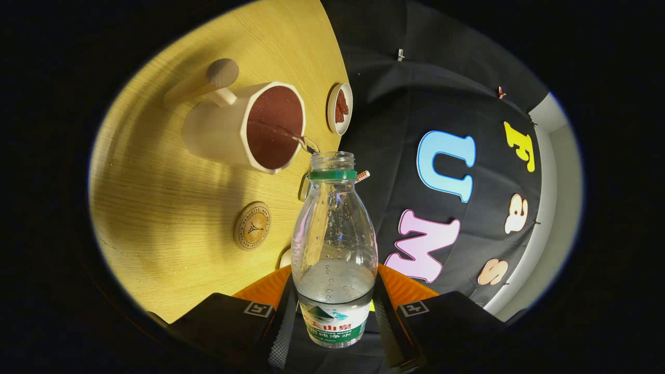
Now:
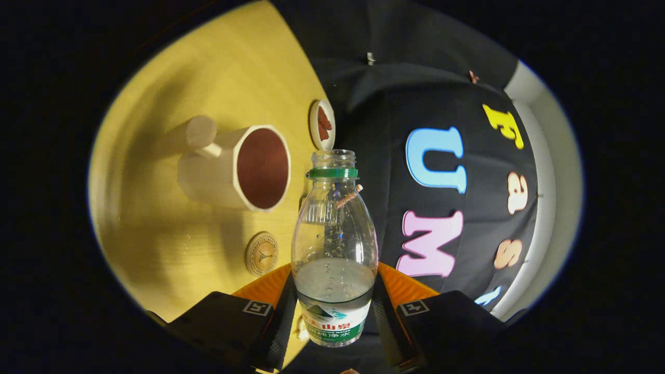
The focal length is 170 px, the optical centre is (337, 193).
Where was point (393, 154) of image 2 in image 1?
[404, 149]
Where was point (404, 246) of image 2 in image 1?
[396, 244]
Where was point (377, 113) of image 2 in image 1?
[397, 108]
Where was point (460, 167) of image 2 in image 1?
[468, 177]
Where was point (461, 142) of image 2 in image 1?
[474, 152]
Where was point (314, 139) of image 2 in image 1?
[329, 120]
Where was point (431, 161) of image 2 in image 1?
[441, 164]
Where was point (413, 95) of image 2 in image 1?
[436, 97]
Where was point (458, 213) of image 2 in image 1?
[456, 221]
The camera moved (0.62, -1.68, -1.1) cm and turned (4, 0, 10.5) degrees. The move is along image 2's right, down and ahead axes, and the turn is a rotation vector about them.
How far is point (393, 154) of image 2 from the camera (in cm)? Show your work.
Match in image 1: (404, 149)
Lens distortion: too large to triangulate
Estimated depth ~ 65.8 cm
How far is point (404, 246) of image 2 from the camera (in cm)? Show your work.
Match in image 1: (396, 244)
Lens distortion: too large to triangulate
Estimated depth ~ 61.4 cm
